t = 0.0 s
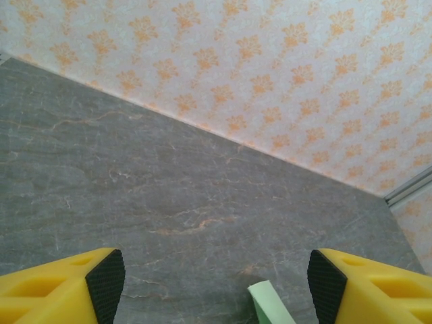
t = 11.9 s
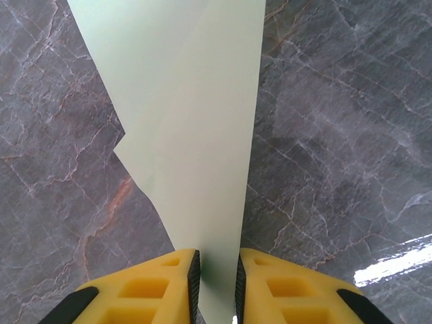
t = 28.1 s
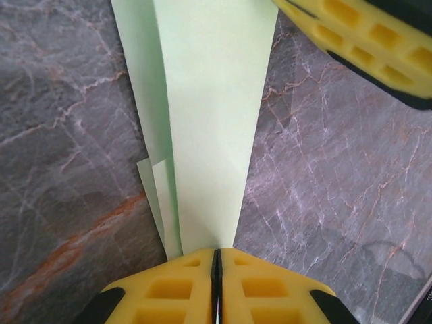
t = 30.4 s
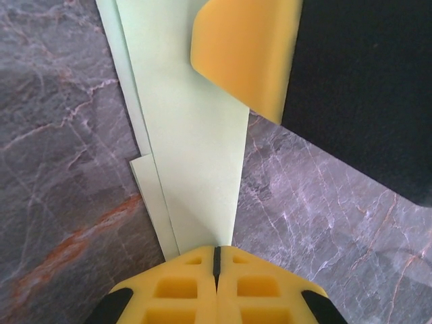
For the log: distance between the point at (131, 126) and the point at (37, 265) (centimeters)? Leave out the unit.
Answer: 4.3
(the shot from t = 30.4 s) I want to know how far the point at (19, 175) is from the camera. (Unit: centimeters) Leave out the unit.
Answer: 6.2
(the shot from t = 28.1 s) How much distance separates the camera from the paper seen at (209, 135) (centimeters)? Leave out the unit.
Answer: 8.4
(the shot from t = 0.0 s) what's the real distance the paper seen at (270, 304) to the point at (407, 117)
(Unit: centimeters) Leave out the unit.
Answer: 60.5
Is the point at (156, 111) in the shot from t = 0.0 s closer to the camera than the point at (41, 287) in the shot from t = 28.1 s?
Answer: no
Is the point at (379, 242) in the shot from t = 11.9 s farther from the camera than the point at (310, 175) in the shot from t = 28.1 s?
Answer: no
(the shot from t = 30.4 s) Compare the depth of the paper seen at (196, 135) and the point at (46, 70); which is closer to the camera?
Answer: point at (46, 70)
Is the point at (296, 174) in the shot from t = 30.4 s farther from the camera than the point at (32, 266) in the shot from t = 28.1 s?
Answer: yes
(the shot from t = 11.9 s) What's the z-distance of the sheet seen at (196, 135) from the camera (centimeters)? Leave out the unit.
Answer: 11.5
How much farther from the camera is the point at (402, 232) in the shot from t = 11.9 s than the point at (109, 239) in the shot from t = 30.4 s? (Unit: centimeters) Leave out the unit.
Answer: 2.2
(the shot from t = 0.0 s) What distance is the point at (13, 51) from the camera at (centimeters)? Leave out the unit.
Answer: 56.9
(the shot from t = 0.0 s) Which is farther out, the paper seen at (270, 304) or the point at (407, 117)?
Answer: point at (407, 117)
